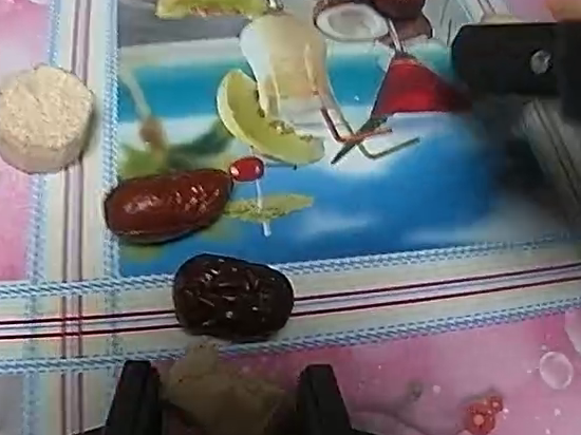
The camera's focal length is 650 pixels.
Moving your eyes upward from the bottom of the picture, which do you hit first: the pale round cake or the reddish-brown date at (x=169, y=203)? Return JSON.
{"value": "the reddish-brown date"}
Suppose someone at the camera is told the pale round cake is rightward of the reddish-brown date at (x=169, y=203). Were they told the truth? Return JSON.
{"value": "no"}
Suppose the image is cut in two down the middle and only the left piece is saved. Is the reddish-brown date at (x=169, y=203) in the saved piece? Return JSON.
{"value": "yes"}
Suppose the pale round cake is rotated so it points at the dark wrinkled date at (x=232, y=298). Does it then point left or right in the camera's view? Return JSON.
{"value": "right"}
